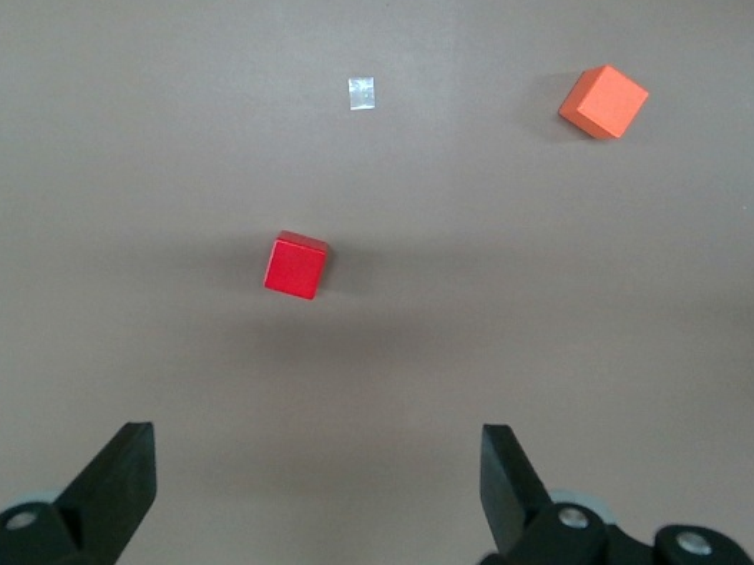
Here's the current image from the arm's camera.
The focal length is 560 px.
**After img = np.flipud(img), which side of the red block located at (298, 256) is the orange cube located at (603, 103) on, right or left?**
right

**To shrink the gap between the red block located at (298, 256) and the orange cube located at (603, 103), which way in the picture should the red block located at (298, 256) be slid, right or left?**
right

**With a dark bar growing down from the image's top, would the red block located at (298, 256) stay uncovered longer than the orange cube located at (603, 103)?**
yes

